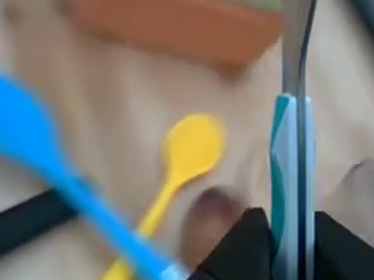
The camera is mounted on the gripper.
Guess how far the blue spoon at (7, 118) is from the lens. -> 34.0 cm
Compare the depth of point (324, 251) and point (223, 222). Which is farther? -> point (223, 222)
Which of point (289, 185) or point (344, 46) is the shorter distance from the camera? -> point (289, 185)
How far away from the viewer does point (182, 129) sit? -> 39.2 cm
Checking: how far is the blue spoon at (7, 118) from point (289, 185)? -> 28.9 cm
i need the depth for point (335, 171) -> 43.9 cm
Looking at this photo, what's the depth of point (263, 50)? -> 43.2 cm
